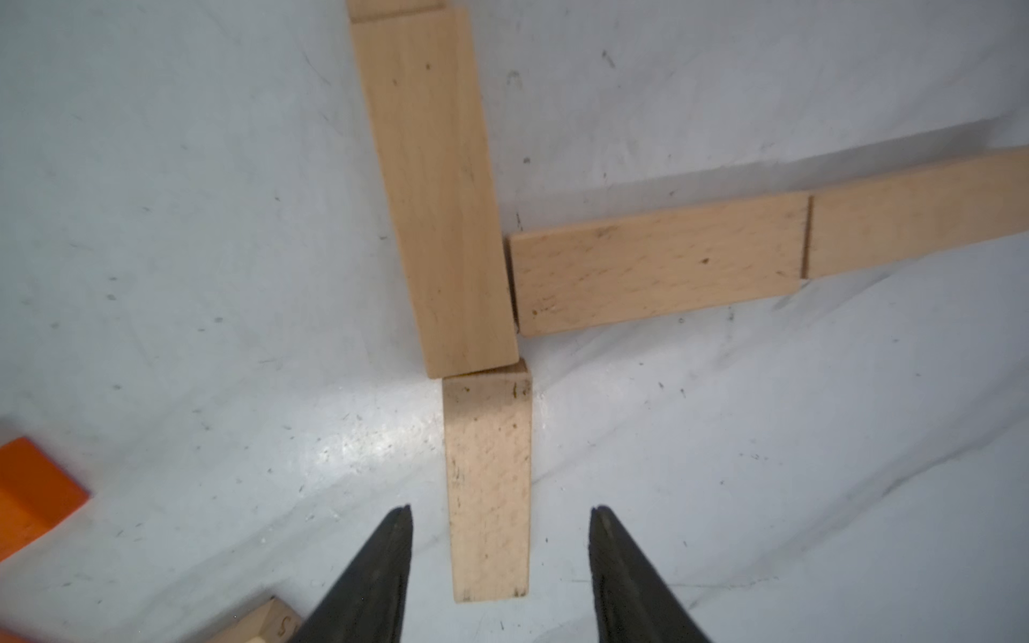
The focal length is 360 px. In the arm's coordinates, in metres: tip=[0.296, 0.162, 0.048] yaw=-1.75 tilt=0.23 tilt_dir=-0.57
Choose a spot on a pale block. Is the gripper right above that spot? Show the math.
Pale block: at (486, 478)
Where the gripper would land: (496, 465)
Offset right in the image ≈ -0.003 m
Offset up in the image ≈ -0.005 m
Image right, in the arm's axes = (cos(yaw), sin(yaw)) = (cos(-1.75), sin(-1.75)) = (-0.178, -0.984)
Image up, in the arm's axes = (-sin(yaw), cos(yaw)) = (0.984, -0.178)
Move = offset right × image right + offset up × image up = -0.003 × (-0.178, -0.984) + (-0.005) × (0.984, -0.178) = (-0.004, 0.004) m
Goal = tip + move = (0.296, 0.162) + (-0.004, 0.004) = (0.292, 0.166) m
Distance to move = √((-0.004)² + 0.004²) = 0.006 m
Lined up (within 0.02 m)? 0.006 < 0.02, so yes
